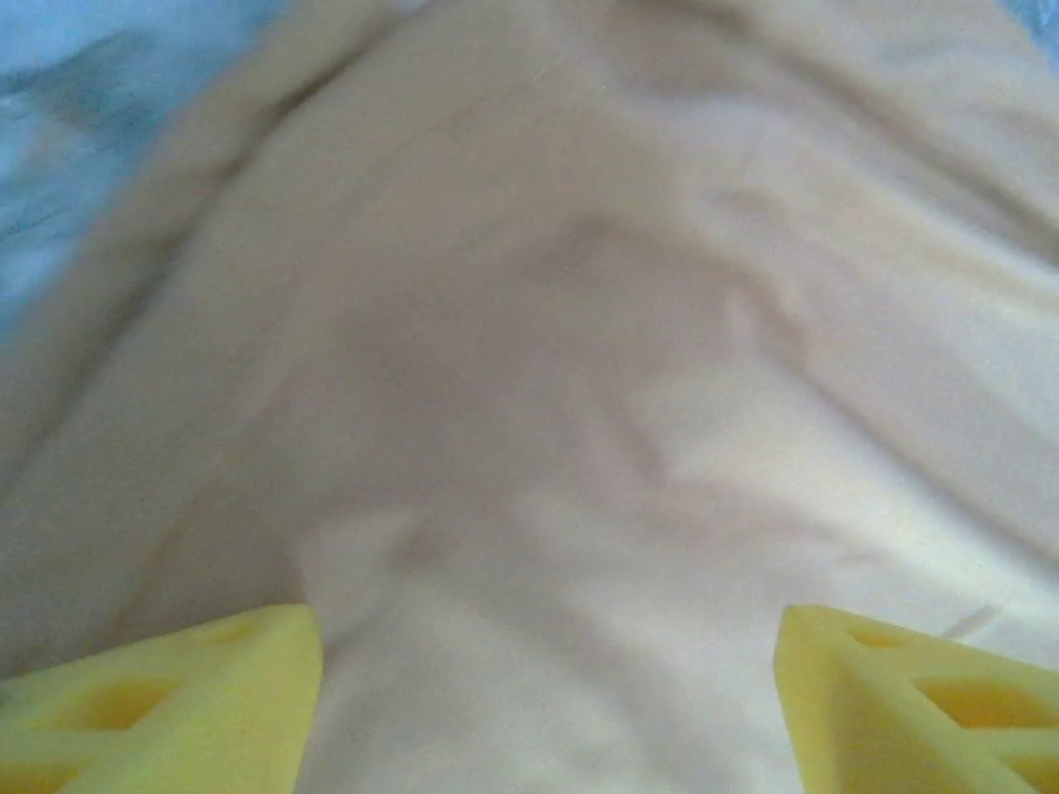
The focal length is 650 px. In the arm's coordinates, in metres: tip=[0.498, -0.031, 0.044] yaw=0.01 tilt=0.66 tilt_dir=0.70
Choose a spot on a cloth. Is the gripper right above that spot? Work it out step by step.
Cloth: pixel (553, 339)
Going straight down, the gripper lands at: (477, 594)
Offset right in the picture ≈ 0.014 m
Offset up in the picture ≈ 0.045 m
Picture right, in the arm's axes = (cos(yaw), sin(yaw)) = (cos(0.01), sin(0.01)) = (1.000, 0.010)
Picture up, in the arm's axes = (-sin(yaw), cos(yaw)) = (-0.010, 1.000)
Move = offset right · picture right + offset up · picture up = 0.014 · (1.000, 0.010) + 0.045 · (-0.010, 1.000) = (0.014, 0.045) m
New position = tip + move = (0.498, -0.031) + (0.014, 0.045) = (0.512, 0.014) m
Distance to move = √(0.014² + 0.045²) = 0.047 m
Lined up (within 0.02 m)? 0.047 ≥ 0.02, so no
